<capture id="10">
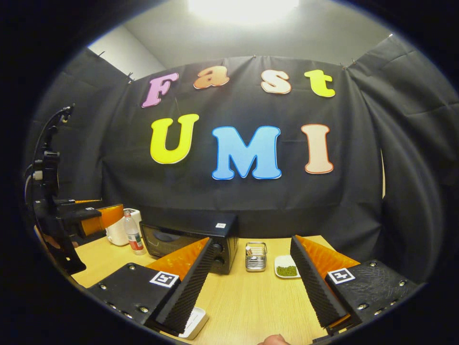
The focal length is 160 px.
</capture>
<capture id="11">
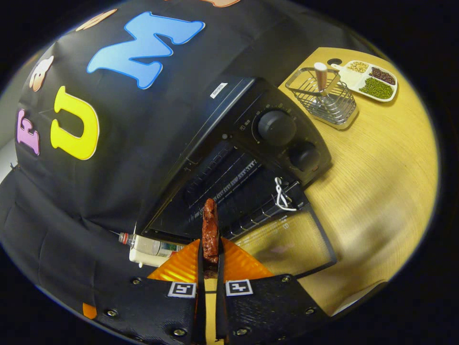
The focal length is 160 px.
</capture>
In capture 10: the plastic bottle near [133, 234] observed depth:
19 inches
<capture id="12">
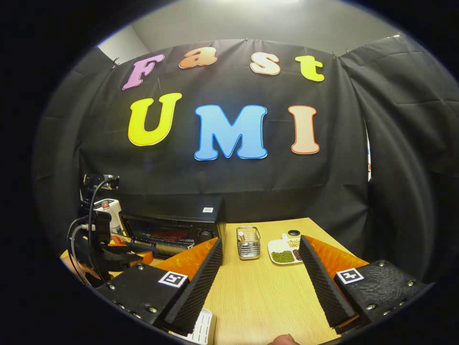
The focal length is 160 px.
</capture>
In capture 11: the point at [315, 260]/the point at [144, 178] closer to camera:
the point at [315, 260]
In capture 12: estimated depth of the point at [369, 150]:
24 inches
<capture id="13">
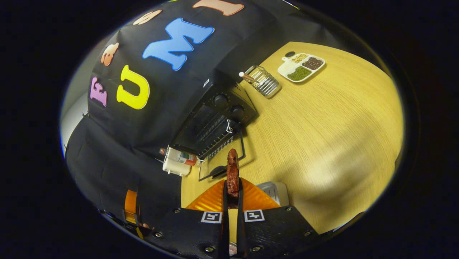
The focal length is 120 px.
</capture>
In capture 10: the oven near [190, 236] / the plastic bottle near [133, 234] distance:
11 inches
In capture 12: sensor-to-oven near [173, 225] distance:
15 inches
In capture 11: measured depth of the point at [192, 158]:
6 inches
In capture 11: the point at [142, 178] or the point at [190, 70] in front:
the point at [190, 70]
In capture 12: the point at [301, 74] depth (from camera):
26 inches
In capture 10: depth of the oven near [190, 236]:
17 inches
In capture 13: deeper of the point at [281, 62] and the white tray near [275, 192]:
the point at [281, 62]
